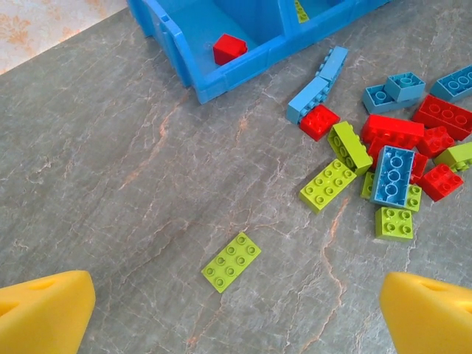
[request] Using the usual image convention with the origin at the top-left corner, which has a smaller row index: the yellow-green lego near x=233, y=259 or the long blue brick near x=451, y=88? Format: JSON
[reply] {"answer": "the long blue brick"}
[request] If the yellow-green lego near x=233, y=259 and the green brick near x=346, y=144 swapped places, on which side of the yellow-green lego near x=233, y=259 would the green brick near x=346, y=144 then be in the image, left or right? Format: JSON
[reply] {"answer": "left"}
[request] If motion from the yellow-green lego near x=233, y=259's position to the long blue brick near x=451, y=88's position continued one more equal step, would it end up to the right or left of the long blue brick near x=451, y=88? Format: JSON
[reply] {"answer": "right"}
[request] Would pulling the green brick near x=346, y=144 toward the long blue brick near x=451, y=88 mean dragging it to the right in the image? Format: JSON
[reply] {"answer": "yes"}
